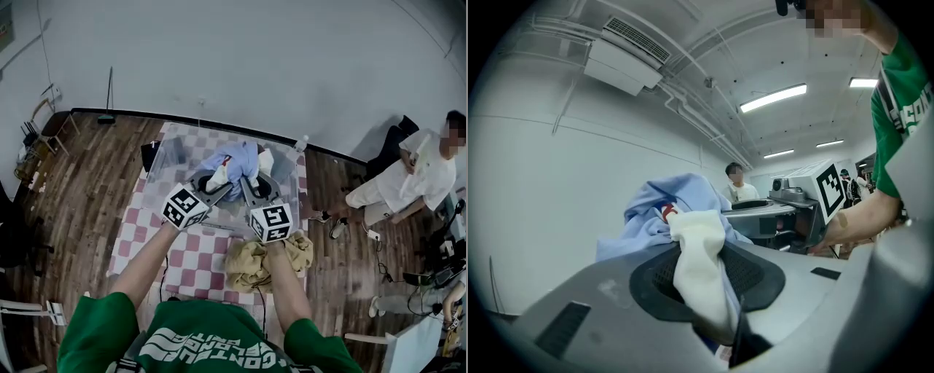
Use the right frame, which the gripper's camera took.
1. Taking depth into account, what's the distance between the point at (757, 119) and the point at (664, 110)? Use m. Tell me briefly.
About 2.78 m.
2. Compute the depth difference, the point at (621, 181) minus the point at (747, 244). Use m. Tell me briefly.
About 1.10 m further away.
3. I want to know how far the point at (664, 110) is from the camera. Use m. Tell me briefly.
I'd estimate 1.88 m.
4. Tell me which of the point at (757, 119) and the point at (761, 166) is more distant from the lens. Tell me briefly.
the point at (761, 166)
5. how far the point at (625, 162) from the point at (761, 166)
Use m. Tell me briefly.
About 5.40 m apart.
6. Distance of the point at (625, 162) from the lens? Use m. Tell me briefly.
The camera is 1.25 m from the point at (625, 162).
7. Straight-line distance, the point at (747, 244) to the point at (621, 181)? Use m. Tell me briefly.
Looks like 1.52 m.
